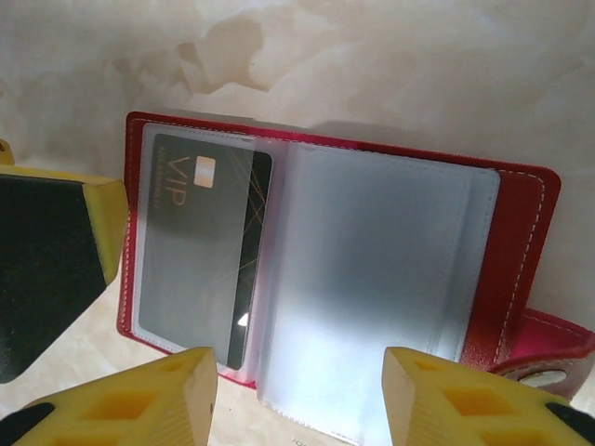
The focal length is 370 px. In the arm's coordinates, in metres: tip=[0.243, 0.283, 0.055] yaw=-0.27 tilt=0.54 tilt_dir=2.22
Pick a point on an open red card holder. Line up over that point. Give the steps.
Open red card holder: at (525, 242)
Where the gripper would land: (339, 323)
Gap right in the image: about 0.052 m
Gap up in the image: about 0.029 m
Image right, in the arm's axes = (cos(yaw), sin(yaw)) = (cos(-0.27), sin(-0.27)) = (0.964, -0.267)
Image up, in the arm's axes = (-sin(yaw), cos(yaw)) = (0.267, 0.964)
Move = gap right * image right + gap up * image up = 0.052 * (0.964, -0.267) + 0.029 * (0.267, 0.964) = (0.058, 0.014) m
Goal = tip + move = (0.243, 0.283) + (0.058, 0.014) = (0.301, 0.297) m
Length of the move = sqrt(0.058^2 + 0.014^2) = 0.060 m
Lined up before the move (within 0.02 m)? 0.060 >= 0.02, so no
